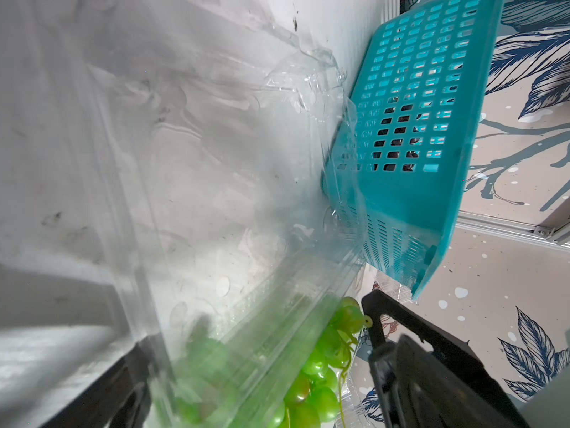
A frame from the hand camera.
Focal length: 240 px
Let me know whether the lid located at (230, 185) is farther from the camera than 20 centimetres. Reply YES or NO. NO
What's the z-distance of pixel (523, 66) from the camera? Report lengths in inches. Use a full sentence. The distance between the lens and pixel (523, 66) is 15.9 inches.
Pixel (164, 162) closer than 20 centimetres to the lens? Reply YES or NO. YES
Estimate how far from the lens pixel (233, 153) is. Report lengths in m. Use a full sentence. The distance between the lens and pixel (233, 153) is 0.124 metres.
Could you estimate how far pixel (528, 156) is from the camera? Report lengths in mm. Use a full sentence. Pixel (528, 156) sits 549 millimetres from the camera.
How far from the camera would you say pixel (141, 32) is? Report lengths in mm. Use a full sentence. The distance from the camera to pixel (141, 32) is 76 millimetres.
